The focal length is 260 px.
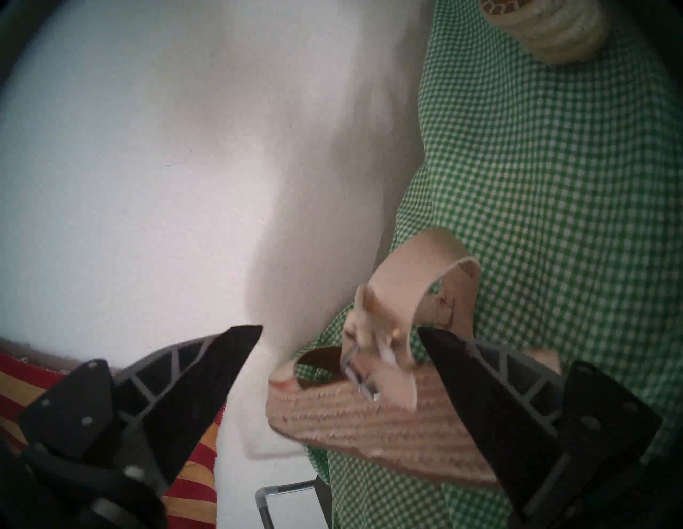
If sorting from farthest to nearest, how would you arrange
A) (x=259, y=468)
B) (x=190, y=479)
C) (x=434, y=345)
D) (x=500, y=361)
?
(x=259, y=468) > (x=190, y=479) > (x=434, y=345) > (x=500, y=361)

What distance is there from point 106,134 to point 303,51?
210 millimetres

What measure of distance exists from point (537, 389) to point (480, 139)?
0.20 metres

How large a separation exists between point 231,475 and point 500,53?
611mm

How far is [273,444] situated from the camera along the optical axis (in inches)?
14.32

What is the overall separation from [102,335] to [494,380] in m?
0.35

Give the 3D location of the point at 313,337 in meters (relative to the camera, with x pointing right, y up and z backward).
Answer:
(-0.034, -0.098, -0.336)

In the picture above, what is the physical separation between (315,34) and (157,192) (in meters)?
0.23

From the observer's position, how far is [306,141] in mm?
270

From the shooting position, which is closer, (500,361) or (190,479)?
(500,361)

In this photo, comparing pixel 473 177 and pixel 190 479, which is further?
pixel 190 479

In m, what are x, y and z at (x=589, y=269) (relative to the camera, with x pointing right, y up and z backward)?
(0.127, -0.003, -0.112)

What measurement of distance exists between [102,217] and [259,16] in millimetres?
252

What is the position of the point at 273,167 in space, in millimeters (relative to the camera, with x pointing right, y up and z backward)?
(-69, 100, -265)

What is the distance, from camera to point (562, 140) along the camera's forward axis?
5.03 inches

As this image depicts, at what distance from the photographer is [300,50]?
0.789ft

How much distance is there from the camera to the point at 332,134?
0.910ft

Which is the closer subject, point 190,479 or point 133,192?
point 133,192

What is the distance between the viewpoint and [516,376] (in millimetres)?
71

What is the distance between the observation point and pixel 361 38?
25.7cm

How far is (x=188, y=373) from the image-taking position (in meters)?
0.07

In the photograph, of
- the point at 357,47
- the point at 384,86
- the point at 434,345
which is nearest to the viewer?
the point at 434,345

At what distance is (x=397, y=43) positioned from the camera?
27.3 centimetres
